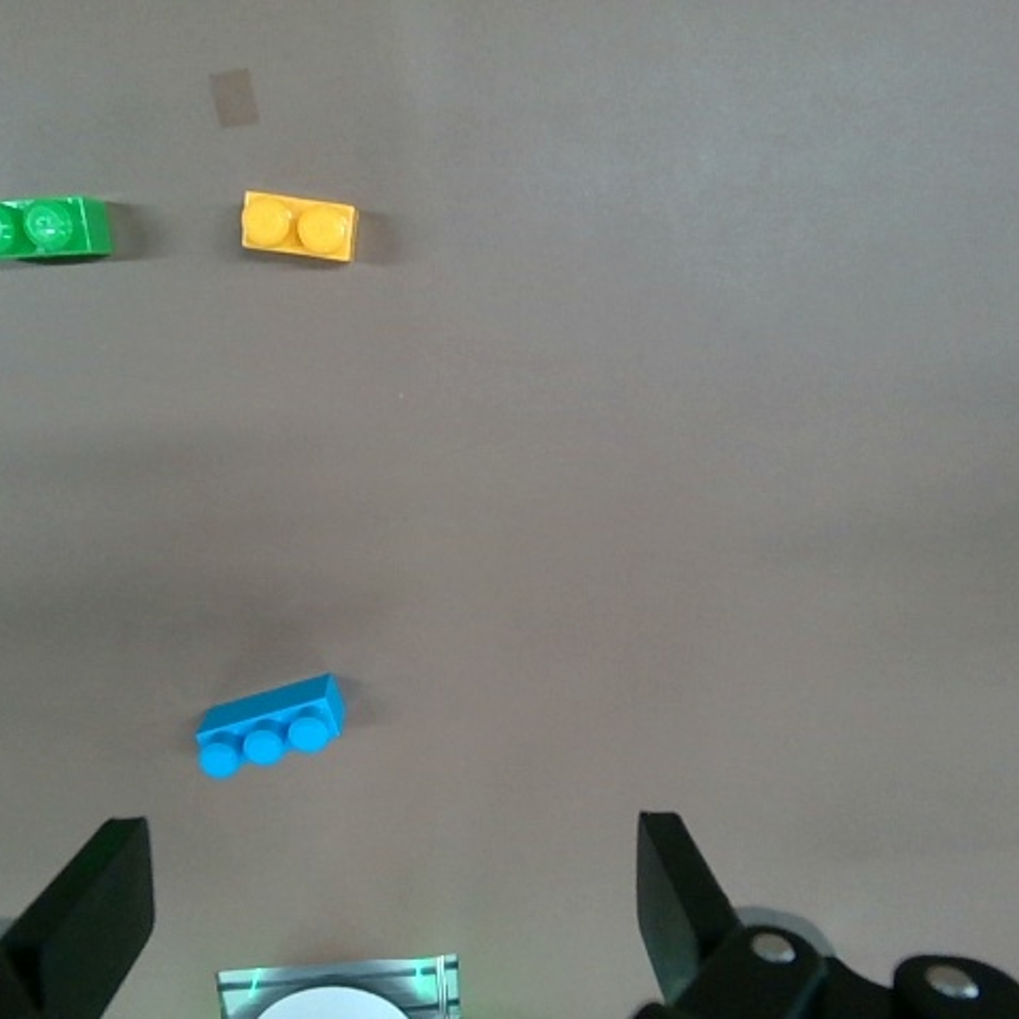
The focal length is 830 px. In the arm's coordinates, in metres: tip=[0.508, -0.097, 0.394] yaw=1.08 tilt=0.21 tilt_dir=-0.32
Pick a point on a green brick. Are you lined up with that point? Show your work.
Green brick: at (15, 228)
Where the gripper would land: (411, 435)
Gap right in the image ≈ -0.216 m
Gap up in the image ≈ 0.133 m
Image right, in the arm's axes = (cos(yaw), sin(yaw)) = (cos(1.08), sin(1.08)) = (0.471, 0.882)
Image up, in the arm's axes = (-sin(yaw), cos(yaw)) = (-0.882, 0.471)
Move = gap right * image right + gap up * image up = -0.216 * (0.471, 0.882) + 0.133 * (-0.882, 0.471) = (-0.219, -0.128) m
Goal = tip + move = (0.508, -0.097) + (-0.219, -0.128) = (0.289, -0.225) m
Distance to move = sqrt((-0.219)^2 + (-0.128)^2) = 0.254 m
Lined up (within 0.02 m)? 0.254 >= 0.02, so no
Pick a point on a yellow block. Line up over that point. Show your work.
Yellow block: at (308, 228)
Where the gripper would land: (411, 435)
Gap right in the image ≈ -0.055 m
Gap up in the image ≈ 0.130 m
Image right, in the arm's axes = (cos(yaw), sin(yaw)) = (cos(1.08), sin(1.08)) = (0.471, 0.882)
Image up, in the arm's axes = (-sin(yaw), cos(yaw)) = (-0.882, 0.471)
Move = gap right * image right + gap up * image up = -0.055 * (0.471, 0.882) + 0.130 * (-0.882, 0.471) = (-0.141, 0.013) m
Goal = tip + move = (0.508, -0.097) + (-0.141, 0.013) = (0.367, -0.084) m
Distance to move = sqrt((-0.141)^2 + 0.013^2) = 0.142 m
Lined up to begin with (within 0.02 m)? 0.142 >= 0.02, so no
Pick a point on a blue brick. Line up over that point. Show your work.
Blue brick: at (300, 716)
Where the gripper would land: (411, 435)
Gap right in the image ≈ -0.080 m
Gap up in the image ≈ -0.179 m
Image right, in the arm's axes = (cos(yaw), sin(yaw)) = (cos(1.08), sin(1.08)) = (0.471, 0.882)
Image up, in the arm's axes = (-sin(yaw), cos(yaw)) = (-0.882, 0.471)
Move = gap right * image right + gap up * image up = -0.080 * (0.471, 0.882) + (-0.179) * (-0.882, 0.471) = (0.120, -0.155) m
Goal = tip + move = (0.508, -0.097) + (0.120, -0.155) = (0.628, -0.252) m
Distance to move = sqrt(0.120^2 + (-0.155)^2) = 0.196 m
Lined up to begin with (within 0.02 m)? 0.196 >= 0.02, so no
